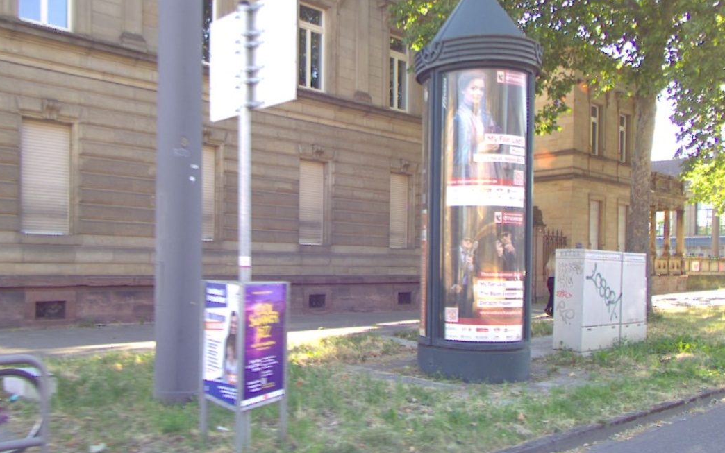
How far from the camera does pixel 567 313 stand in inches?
455

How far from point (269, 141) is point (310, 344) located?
7.06 metres

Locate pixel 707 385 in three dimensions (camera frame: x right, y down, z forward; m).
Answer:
(4.26, 1.91, 8.91)

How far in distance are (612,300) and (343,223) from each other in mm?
7915

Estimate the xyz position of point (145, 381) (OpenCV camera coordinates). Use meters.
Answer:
(-2.20, 1.51, 6.74)

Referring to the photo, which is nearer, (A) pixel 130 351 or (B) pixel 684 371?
(A) pixel 130 351

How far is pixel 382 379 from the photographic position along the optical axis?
744 centimetres

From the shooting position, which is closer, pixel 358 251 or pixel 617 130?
pixel 358 251

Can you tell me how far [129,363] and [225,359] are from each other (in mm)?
3555

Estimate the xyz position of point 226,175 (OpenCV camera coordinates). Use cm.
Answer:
(-313, -113, 1561)

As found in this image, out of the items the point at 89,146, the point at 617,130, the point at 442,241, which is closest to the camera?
the point at 442,241

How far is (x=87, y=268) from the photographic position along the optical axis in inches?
516

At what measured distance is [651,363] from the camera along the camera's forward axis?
10.4 metres

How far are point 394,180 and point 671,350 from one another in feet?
33.3

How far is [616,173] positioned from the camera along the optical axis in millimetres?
30132

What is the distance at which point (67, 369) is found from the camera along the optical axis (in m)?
7.36

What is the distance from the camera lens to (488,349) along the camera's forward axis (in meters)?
8.94

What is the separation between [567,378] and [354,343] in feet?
10.9

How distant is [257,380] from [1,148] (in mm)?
7606

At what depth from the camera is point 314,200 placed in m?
18.0

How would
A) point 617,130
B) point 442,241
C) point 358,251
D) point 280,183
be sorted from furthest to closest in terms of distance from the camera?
point 617,130 > point 358,251 > point 280,183 > point 442,241

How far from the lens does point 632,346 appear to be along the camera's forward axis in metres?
11.6

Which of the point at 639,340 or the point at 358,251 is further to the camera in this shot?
the point at 358,251
